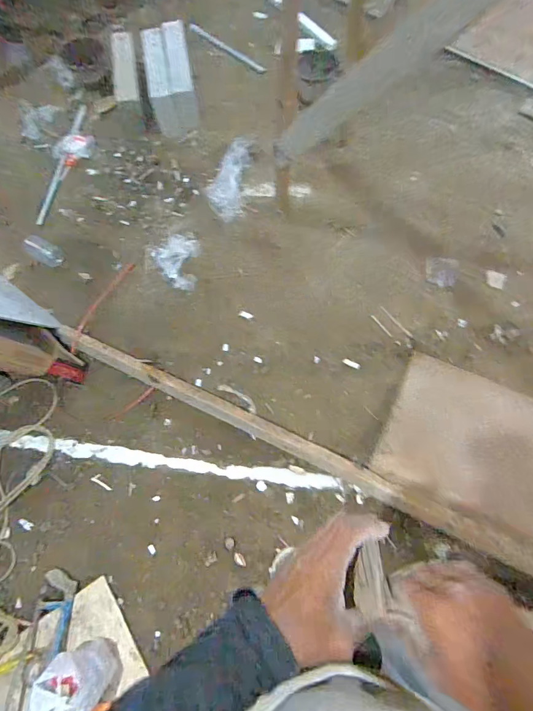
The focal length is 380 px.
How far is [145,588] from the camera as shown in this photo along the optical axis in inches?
46.95

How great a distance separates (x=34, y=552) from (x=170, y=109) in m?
2.032

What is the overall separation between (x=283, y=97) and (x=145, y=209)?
1.085 metres

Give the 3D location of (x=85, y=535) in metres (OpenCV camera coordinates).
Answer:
(-0.598, 0.594, 1.272)

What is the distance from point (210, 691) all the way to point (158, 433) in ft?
3.597

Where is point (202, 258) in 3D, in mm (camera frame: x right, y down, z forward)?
(-286, -433, 1712)

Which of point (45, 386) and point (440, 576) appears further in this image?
point (45, 386)

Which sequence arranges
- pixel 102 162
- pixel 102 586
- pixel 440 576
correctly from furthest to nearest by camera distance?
1. pixel 102 162
2. pixel 102 586
3. pixel 440 576

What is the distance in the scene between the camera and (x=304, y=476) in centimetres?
129.8

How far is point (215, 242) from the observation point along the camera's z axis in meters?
1.702

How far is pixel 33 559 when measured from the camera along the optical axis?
4.031 feet

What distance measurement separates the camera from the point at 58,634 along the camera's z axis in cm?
112.6

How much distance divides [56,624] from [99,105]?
2337 mm

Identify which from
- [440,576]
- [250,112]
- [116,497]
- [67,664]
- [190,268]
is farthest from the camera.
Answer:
[250,112]

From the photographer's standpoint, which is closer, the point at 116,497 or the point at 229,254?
the point at 116,497

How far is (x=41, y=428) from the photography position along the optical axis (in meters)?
1.408

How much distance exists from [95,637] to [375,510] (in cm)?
91.5

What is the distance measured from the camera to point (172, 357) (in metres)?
1.543

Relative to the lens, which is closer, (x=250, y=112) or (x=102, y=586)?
(x=102, y=586)

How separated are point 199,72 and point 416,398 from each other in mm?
2118

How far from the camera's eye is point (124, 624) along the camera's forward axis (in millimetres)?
1150

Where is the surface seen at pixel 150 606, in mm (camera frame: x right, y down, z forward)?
(-354, 768, 1174)

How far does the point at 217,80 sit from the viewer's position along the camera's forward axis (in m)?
2.136
